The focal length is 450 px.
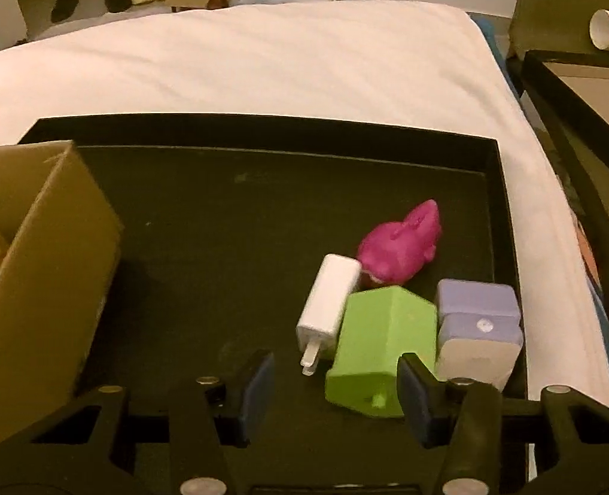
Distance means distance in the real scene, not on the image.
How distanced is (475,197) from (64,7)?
222.7 cm

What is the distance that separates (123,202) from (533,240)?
0.307 metres

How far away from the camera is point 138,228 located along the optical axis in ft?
1.045

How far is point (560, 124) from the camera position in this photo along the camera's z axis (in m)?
0.408

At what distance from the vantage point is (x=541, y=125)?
0.458 m

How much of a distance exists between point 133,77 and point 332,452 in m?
0.431

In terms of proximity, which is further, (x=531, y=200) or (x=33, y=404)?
(x=531, y=200)

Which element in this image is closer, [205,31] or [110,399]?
[110,399]

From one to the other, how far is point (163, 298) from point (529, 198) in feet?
0.872

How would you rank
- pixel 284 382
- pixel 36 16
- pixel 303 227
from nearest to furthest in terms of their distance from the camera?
pixel 284 382 < pixel 303 227 < pixel 36 16

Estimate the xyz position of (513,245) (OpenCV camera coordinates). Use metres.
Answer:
(0.126, -0.002, 0.251)

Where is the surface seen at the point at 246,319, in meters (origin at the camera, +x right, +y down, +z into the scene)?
(-0.036, 0.043, 0.268)

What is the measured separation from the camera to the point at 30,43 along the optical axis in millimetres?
562

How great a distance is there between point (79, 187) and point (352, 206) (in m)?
0.184

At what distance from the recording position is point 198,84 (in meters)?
0.428

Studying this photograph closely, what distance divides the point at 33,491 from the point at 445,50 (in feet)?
1.640

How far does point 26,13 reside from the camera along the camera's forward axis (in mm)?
1851

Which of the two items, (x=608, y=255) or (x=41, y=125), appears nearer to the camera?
(x=608, y=255)

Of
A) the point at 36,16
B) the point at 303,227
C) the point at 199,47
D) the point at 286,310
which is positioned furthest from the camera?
the point at 36,16

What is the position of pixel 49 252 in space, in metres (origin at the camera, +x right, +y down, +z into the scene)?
(-0.129, 0.002, 0.201)

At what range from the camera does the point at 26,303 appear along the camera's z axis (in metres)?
0.181

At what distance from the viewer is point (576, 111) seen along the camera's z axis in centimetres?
38.3

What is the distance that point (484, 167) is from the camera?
1.078 feet
